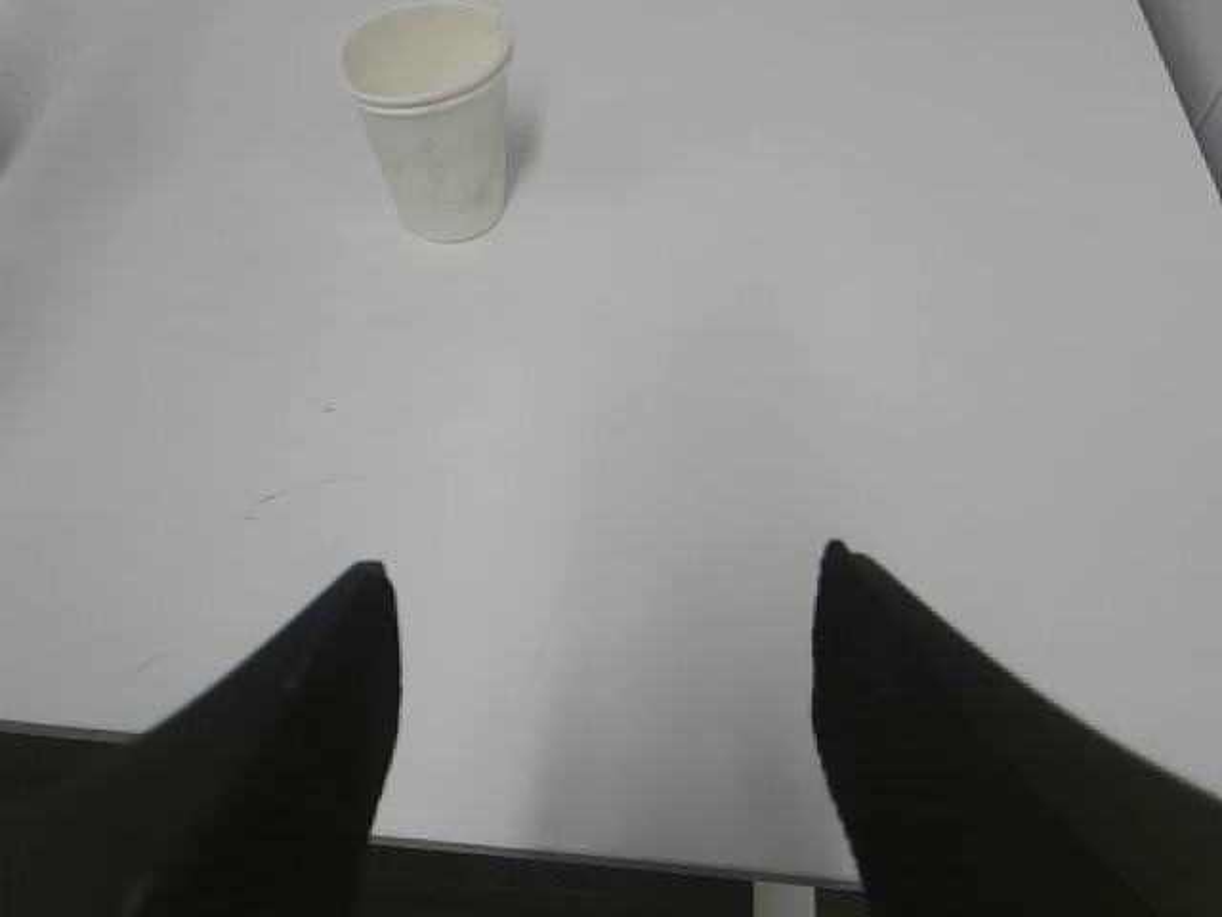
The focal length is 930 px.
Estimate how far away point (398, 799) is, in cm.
31.5
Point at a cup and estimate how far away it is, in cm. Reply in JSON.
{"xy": [426, 65], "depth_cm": 43.3}
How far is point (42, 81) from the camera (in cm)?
51.8
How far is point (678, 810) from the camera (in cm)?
31.5
